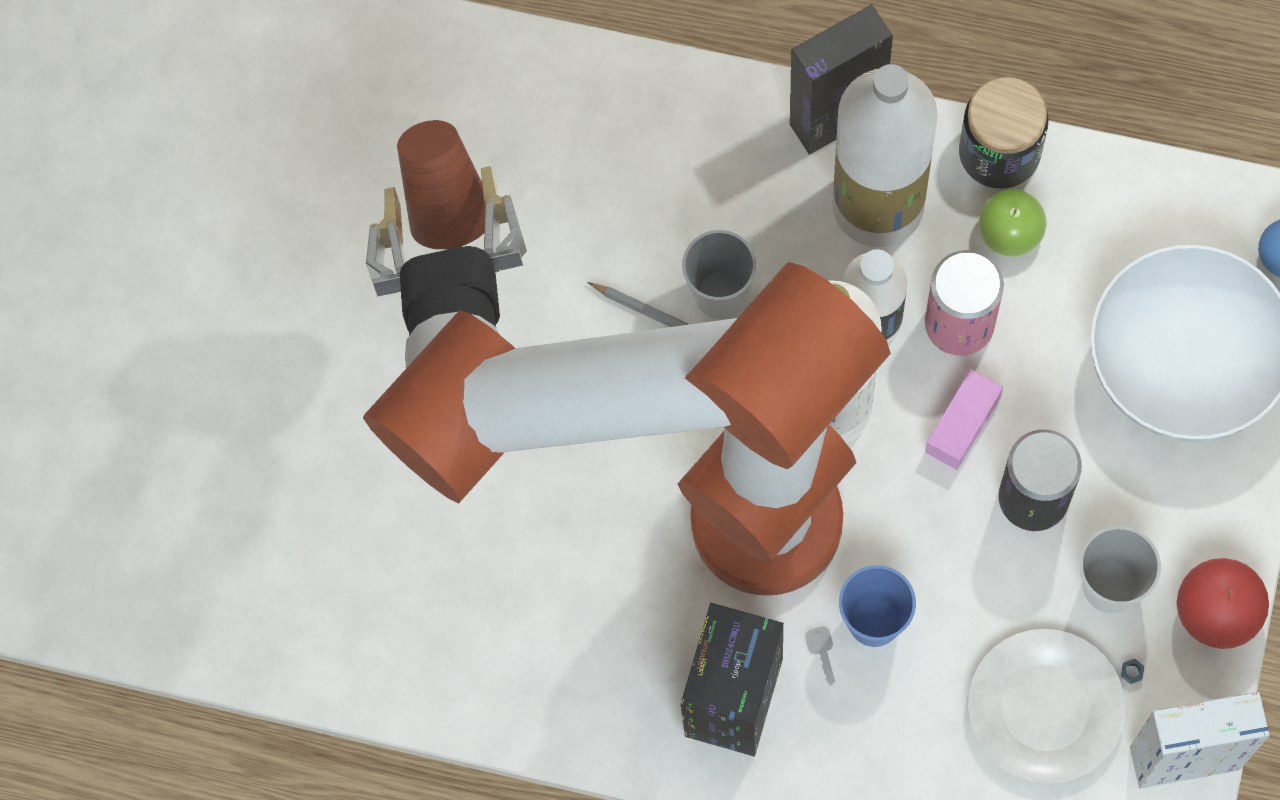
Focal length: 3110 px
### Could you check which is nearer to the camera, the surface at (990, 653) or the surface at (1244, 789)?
surface at (990, 653)

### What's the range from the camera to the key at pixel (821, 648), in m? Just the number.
2.86

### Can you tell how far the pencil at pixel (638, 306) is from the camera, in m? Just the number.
2.95

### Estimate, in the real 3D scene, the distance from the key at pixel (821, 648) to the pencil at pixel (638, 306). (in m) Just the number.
0.37

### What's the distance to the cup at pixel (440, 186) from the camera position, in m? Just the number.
2.71

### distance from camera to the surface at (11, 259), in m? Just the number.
3.00

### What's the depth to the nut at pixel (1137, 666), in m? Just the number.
2.84

